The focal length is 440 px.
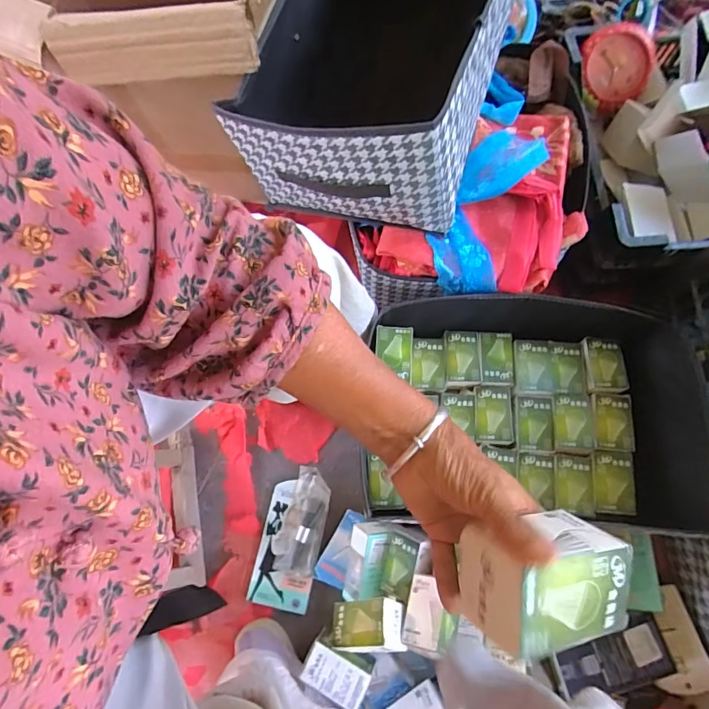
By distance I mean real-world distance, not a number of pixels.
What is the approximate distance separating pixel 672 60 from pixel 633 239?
0.43 m

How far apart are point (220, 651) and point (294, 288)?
0.65m

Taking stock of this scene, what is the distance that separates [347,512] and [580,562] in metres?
0.48

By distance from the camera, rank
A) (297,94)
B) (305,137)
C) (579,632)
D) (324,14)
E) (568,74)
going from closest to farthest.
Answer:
(579,632) → (305,137) → (297,94) → (324,14) → (568,74)

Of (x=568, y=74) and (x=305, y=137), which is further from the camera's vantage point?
(x=568, y=74)

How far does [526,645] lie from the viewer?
22.3 cm

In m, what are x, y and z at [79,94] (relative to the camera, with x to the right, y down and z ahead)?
(-0.135, -0.128, 0.217)

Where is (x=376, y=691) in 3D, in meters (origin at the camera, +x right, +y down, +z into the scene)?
(0.029, 0.443, 0.581)

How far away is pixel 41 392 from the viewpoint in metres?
0.20

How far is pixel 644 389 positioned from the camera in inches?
24.83

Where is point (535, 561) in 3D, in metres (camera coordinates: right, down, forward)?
(0.090, 0.103, 0.221)

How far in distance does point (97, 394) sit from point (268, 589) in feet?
1.75

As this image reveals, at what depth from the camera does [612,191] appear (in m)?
0.67

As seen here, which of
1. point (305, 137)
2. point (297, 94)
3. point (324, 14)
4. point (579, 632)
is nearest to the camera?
point (579, 632)

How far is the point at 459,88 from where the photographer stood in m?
0.46

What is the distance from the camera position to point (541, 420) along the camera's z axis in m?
0.64

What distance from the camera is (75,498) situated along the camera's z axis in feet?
0.63

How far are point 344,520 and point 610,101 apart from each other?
828 mm

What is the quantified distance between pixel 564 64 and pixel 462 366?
0.52 metres

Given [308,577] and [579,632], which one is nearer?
[579,632]

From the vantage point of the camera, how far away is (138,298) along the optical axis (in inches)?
9.29

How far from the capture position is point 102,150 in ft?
0.64

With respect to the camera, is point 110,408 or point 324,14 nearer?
point 110,408
